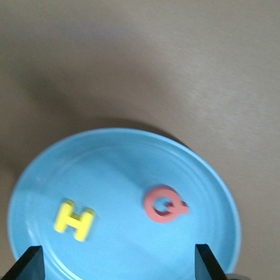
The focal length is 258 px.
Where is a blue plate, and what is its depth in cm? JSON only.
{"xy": [123, 274], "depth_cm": 25.1}
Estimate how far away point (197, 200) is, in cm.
22.3
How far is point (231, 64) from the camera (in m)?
0.197
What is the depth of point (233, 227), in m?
0.214
